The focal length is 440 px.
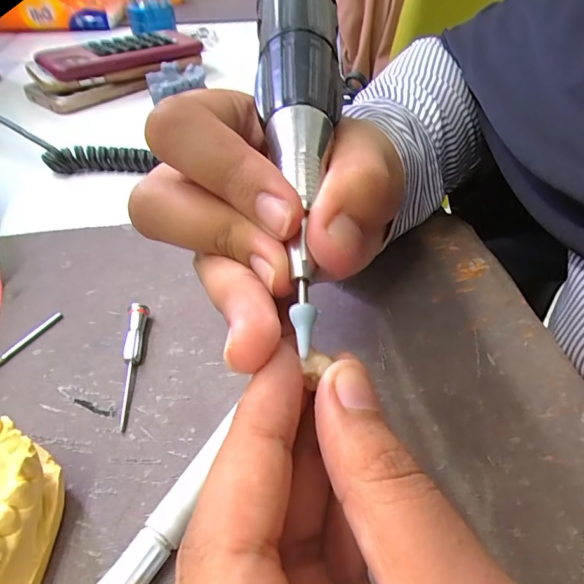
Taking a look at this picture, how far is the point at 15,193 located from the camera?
0.326 metres

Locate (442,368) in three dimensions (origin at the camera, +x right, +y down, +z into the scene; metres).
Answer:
(0.064, 0.032, 0.186)

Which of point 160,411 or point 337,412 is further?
point 160,411

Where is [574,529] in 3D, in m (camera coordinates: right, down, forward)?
(0.090, 0.076, 0.139)

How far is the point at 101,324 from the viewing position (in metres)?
0.205

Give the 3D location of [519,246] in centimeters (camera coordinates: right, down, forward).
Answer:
(22.8, -4.6, 44.0)

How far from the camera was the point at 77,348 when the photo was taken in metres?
0.195

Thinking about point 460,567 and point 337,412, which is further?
point 337,412

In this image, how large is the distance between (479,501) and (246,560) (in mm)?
110

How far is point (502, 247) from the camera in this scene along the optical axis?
44.3 cm

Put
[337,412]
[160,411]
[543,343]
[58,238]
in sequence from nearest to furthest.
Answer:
[337,412], [160,411], [543,343], [58,238]

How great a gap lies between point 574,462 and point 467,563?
0.383 ft

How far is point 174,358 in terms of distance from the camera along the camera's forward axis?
7.49 inches

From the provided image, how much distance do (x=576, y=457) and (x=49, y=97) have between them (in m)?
0.451

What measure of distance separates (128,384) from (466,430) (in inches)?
5.28

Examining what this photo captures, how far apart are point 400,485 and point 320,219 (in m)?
0.058

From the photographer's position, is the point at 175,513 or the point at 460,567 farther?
the point at 175,513

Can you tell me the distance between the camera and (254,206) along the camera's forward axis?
0.346 ft

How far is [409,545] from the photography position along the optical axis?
70 millimetres

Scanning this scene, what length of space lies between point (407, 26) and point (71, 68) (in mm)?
565

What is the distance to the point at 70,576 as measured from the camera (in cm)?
13.1

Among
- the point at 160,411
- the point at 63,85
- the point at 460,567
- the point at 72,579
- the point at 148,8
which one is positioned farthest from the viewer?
the point at 148,8

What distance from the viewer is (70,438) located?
0.163 metres
